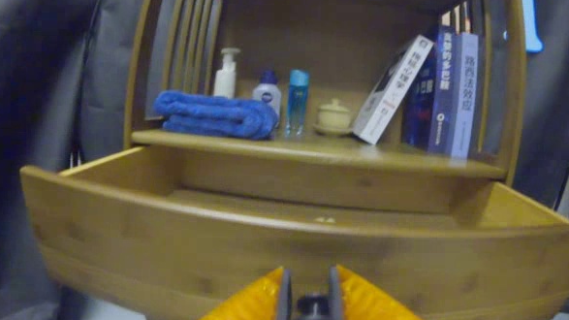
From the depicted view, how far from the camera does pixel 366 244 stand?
0.157 meters

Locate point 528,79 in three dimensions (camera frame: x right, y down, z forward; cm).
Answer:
(73.2, -27.7, 72.0)

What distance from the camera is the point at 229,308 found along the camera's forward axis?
4.19 inches

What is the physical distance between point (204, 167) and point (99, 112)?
451mm

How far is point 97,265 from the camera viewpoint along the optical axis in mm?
175

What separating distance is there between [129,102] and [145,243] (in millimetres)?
306

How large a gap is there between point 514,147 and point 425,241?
337 mm

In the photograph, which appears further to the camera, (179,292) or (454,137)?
(454,137)

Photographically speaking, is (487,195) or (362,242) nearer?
(362,242)

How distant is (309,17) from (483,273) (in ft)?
2.375

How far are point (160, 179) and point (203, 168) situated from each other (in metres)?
0.080

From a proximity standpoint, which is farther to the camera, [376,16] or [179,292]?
[376,16]

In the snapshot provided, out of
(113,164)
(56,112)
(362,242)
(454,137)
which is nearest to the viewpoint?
(362,242)

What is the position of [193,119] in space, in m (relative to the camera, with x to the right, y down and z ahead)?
(-0.135, -0.067, 0.453)

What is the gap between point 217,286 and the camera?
170mm

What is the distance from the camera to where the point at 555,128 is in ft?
2.457

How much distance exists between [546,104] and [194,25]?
1.008 m

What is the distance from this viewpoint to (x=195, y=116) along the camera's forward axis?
454mm

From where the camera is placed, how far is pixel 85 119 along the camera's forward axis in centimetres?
73.8

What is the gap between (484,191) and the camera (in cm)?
40.5

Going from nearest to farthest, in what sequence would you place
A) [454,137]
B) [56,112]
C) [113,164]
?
1. [113,164]
2. [454,137]
3. [56,112]

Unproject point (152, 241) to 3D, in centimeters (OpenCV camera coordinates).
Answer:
(-7.6, 5.4, 16.7)

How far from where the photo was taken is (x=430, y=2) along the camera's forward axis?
22.54 inches
